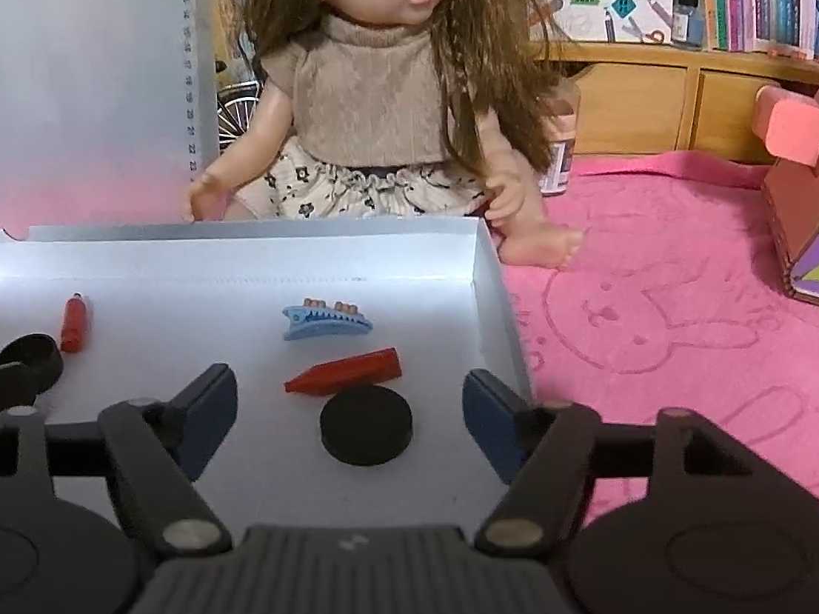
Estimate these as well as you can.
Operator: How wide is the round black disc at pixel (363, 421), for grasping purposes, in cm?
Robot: 3
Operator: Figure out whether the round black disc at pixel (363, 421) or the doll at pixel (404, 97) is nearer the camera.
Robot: round black disc
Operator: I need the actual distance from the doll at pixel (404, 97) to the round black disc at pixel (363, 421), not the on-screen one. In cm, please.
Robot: 17
